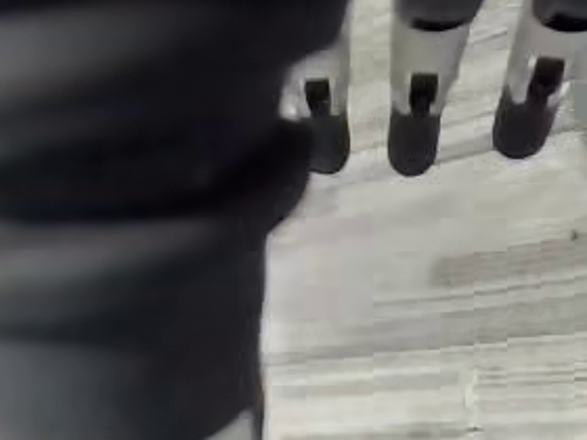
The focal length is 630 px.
- Which of these is closer to the viewer: the surface at (271, 313) or the surface at (554, 428)?
(A) the surface at (554, 428)
(B) the surface at (271, 313)
- (A)
- How far does the surface at (554, 428) sit from the surface at (443, 191)?
(A) 0.142 m
(B) 0.767 m
(C) 0.250 m
(D) 0.437 m
- (C)
- Compute the norm of the vector from the surface at (332, 248) to the surface at (533, 348).
(A) 0.235 m
(B) 0.113 m
- (A)
- distance the surface at (271, 313) and the surface at (344, 235)
(A) 0.046 m
(B) 0.076 m
(C) 0.123 m
- (C)
